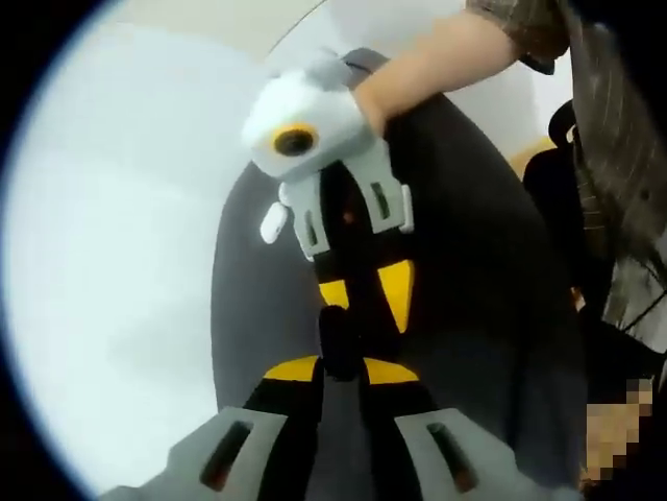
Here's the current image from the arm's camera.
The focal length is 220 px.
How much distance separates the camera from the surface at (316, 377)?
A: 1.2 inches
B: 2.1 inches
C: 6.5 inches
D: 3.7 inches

D

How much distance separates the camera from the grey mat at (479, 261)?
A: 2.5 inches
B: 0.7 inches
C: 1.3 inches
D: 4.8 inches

D

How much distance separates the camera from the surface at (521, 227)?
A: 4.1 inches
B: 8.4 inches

A

